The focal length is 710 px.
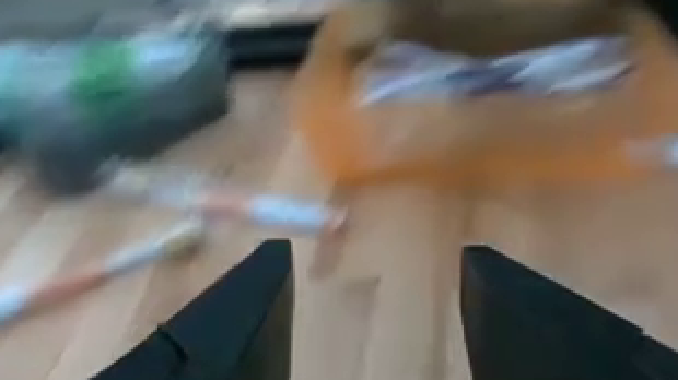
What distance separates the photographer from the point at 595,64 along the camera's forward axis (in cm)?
50.4

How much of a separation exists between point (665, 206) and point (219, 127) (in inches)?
13.48

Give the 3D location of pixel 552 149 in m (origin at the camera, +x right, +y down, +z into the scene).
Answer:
(0.136, -0.026, 0.459)

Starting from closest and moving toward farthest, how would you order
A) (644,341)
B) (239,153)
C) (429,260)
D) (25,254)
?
(644,341) → (429,260) → (25,254) → (239,153)

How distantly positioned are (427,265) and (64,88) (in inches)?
12.55

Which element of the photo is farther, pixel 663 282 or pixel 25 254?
pixel 25 254

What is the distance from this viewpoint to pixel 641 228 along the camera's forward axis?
423mm

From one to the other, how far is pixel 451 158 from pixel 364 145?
5.9cm

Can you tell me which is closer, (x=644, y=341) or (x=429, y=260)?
(x=644, y=341)

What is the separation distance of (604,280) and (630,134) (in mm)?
103

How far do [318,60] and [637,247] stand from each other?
0.26 metres

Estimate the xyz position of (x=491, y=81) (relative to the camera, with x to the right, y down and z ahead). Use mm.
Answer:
(107, -77, 504)

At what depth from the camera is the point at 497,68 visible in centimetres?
51.0

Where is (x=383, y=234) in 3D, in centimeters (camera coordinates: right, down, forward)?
(2.8, 2.8, 45.3)

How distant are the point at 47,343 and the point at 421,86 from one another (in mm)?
309

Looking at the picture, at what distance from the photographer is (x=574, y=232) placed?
428 mm

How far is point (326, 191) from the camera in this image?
49.8cm

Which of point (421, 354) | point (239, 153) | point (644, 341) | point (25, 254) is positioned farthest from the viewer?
point (239, 153)

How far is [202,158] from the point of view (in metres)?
0.56

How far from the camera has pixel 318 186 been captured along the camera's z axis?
0.50 m

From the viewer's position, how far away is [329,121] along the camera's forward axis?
47.5 cm

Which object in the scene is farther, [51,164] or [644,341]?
[51,164]

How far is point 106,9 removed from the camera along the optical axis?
10.944 feet
